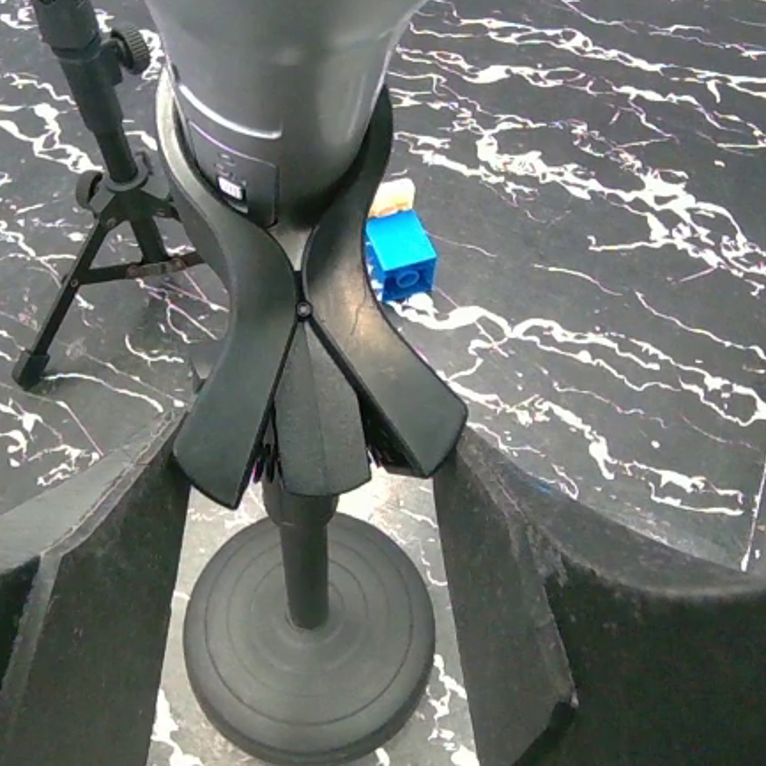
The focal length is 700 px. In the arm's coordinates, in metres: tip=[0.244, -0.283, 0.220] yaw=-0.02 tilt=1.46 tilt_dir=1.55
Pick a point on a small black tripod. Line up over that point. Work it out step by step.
Small black tripod: at (115, 218)
Spot straight below the gripper: (312, 431)
Offset right in the image ≈ -0.109 m
Offset up in the image ≈ 0.187 m
Image right, in the arm's axes = (cos(yaw), sin(yaw)) = (cos(-0.02), sin(-0.02)) = (1.000, -0.020)
Image up, in the arm's axes = (-sin(yaw), cos(yaw)) = (0.020, 1.000)
Move = offset right * image right + offset up * image up = -0.109 * (1.000, -0.020) + 0.187 * (0.020, 1.000) = (-0.105, 0.189) m
New position = tip + move = (0.244, -0.283) + (-0.105, 0.189) = (0.139, -0.094) m
Length of the move = sqrt((-0.105)^2 + 0.189^2) = 0.216 m
Lined up before moving (within 0.02 m)? 0.216 >= 0.02, so no
